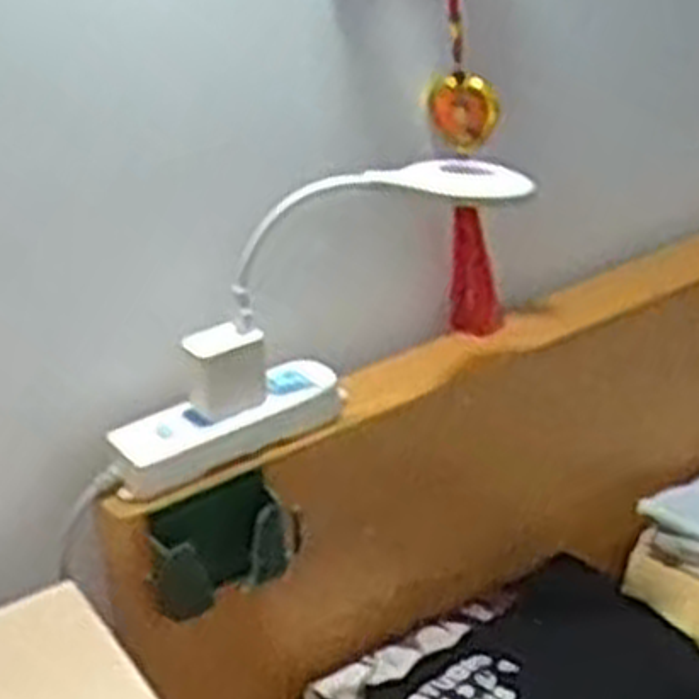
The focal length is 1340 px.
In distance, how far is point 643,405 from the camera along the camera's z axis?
3.968ft

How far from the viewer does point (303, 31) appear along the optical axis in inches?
37.29

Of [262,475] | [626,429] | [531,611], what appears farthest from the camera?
[626,429]

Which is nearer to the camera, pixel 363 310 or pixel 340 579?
pixel 340 579

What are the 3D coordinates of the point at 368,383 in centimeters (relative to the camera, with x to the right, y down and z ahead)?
(1.4, 2.5, 101.2)

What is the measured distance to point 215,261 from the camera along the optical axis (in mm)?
951

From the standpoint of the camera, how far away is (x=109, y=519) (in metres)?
0.912

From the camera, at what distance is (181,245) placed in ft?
3.113

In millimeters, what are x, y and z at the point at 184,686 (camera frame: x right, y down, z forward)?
(-124, 252, 1007)

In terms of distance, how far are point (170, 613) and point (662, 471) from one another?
0.524 metres

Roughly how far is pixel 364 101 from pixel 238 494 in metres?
0.311

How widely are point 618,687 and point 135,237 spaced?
1.542 ft

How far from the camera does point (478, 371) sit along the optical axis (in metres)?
1.092

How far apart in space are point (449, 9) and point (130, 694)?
1.832 feet

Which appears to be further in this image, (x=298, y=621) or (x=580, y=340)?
(x=580, y=340)

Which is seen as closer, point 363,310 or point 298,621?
point 298,621

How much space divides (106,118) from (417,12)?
0.264 metres

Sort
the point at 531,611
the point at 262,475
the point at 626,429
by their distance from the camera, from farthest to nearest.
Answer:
the point at 626,429 → the point at 531,611 → the point at 262,475

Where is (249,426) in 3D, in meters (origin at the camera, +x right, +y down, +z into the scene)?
(-0.071, 0.054, 0.943)

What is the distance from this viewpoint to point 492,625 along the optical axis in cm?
103.8

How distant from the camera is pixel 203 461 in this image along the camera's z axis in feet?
3.020

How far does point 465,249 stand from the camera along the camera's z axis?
1055mm

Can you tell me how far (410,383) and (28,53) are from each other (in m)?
0.372
